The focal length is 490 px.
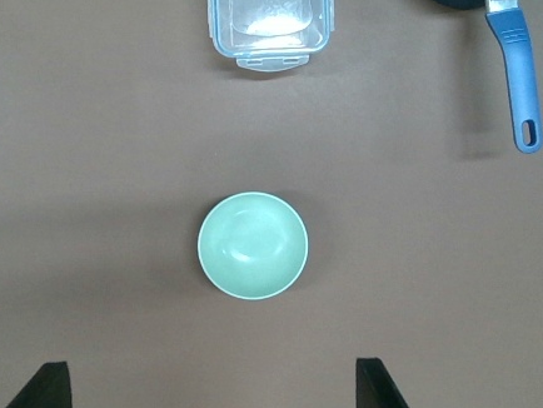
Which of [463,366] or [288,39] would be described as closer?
[288,39]

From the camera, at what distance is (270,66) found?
0.56 m

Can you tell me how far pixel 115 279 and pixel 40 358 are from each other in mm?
155

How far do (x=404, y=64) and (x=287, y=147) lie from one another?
17.7 centimetres

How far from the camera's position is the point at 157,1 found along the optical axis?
1.899ft

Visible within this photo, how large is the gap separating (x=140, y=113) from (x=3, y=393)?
0.43m

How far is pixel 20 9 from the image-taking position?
1.879 ft

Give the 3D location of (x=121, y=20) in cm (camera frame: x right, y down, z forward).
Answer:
(-18.4, -22.6, 58.0)

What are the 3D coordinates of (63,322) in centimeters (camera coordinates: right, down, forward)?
(-27.9, 15.9, 63.6)

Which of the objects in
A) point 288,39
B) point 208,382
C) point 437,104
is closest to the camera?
point 288,39

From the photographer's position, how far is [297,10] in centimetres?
54.3

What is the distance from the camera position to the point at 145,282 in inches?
24.90

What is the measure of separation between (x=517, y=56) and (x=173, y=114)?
0.40 m

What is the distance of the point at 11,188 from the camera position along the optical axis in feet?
1.99

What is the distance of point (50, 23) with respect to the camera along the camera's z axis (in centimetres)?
57.7

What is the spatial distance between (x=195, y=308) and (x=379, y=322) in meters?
0.24

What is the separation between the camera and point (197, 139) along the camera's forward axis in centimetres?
60.7

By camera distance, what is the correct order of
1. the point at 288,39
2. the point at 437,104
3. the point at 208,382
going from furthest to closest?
the point at 208,382
the point at 437,104
the point at 288,39

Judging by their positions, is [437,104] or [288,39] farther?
[437,104]

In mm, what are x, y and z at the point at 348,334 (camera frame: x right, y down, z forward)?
(102, 174, 654)

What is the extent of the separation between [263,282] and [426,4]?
399mm

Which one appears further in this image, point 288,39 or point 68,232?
point 68,232

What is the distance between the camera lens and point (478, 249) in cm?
64.3
